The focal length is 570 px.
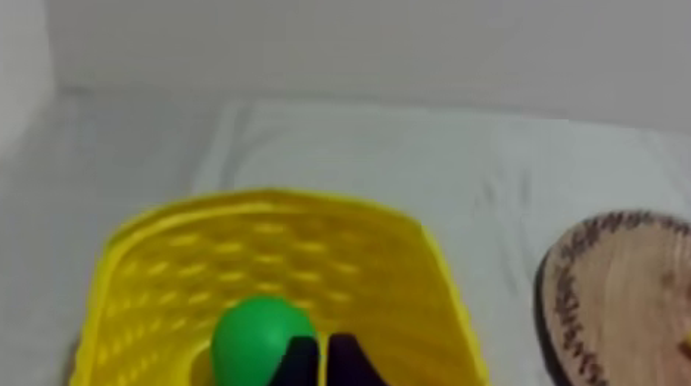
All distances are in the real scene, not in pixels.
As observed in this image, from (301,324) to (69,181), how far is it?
1.104 feet

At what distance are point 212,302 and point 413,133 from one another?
1.170 ft

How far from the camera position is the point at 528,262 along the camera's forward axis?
46.1cm

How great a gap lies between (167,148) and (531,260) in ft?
1.263

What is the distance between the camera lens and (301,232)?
345 mm

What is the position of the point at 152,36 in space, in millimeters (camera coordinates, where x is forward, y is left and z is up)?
(666, 239, 198)

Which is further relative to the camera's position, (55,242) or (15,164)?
(15,164)

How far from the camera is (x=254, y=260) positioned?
13.75 inches

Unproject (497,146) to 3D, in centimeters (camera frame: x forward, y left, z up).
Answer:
(62.2, -17.0, 5.2)

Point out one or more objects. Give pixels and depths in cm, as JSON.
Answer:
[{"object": "pear", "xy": [254, 352], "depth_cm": 29.7}, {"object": "basket", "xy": [146, 248], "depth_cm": 30.9}]

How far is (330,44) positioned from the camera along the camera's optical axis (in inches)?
26.40

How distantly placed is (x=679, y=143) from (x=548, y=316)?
17.06 inches

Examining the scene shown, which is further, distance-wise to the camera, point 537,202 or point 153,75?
point 153,75

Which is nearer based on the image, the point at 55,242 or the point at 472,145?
the point at 55,242

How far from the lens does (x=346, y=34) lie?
0.665 meters

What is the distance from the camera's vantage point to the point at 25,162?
0.552 meters

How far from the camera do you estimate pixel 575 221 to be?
513 millimetres

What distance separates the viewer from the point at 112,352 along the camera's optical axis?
261 millimetres
